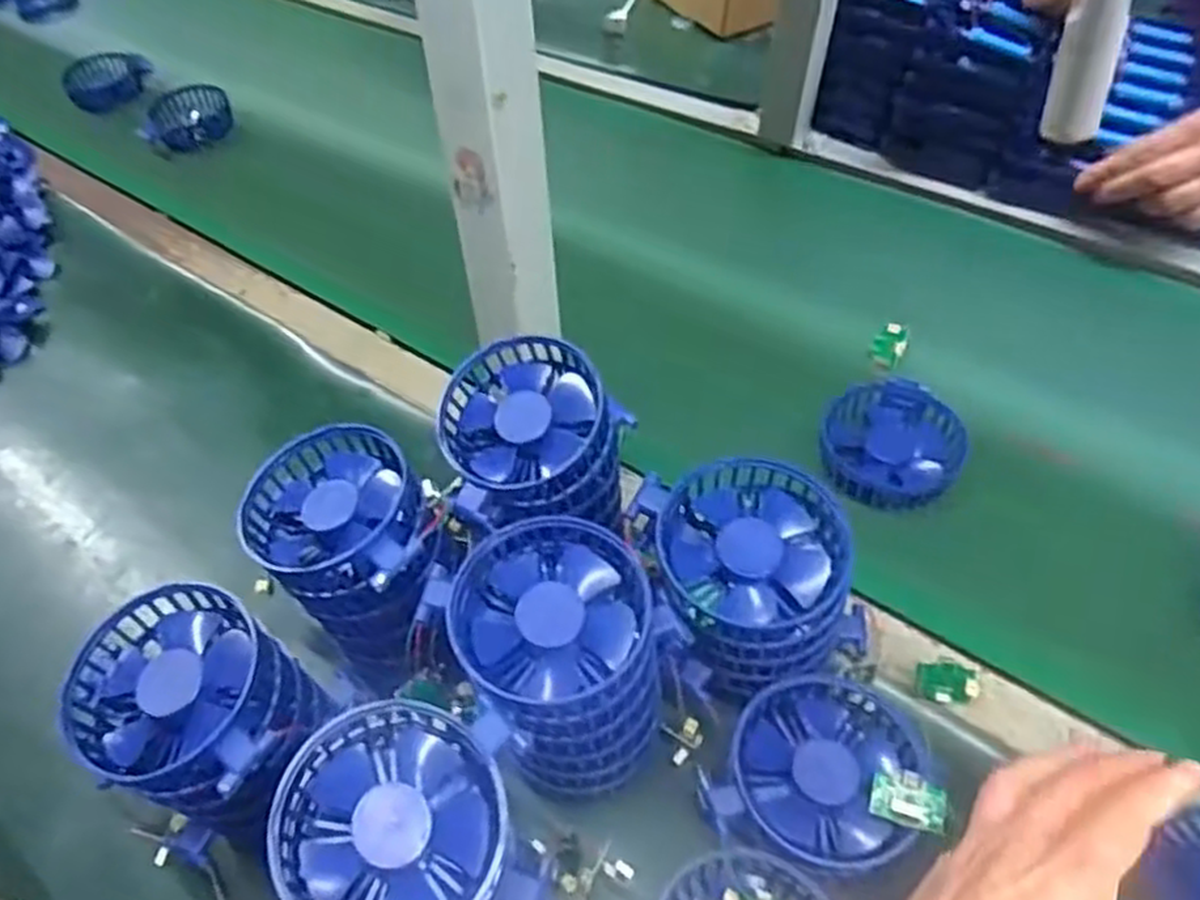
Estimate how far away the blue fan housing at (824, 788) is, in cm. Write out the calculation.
Opposite edges: (699, 776), (934, 776)
Physical size ≈ 12.0 cm
Size in the image = 934 − 699 = 235 px
Focal length ≈ 840 px
Distance from the camera = focal length × physical size ÷ size in the image = 840 × 12.0 ÷ 235 = 42.9 cm
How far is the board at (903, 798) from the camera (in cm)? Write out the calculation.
Opposite edges: (869, 791), (948, 809)
Physical size ≈ 3.8 cm
Size in the image = √((948 − 869)² + (809 − 791)²) = 81 px
Distance from the camera = focal length × physical size ÷ size in the image = 840 × 3.8 ÷ 81 = 39.4 cm
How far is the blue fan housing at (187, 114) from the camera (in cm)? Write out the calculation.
Opposite edges: (143, 124), (234, 123)
Physical size ≈ 10.3 cm
Size in the image = √((234 − 143)² + (124 − 123)²) = 91 px
Distance from the camera = focal length × physical size ÷ size in the image = 840 × 10.3 ÷ 91 = 95.1 cm
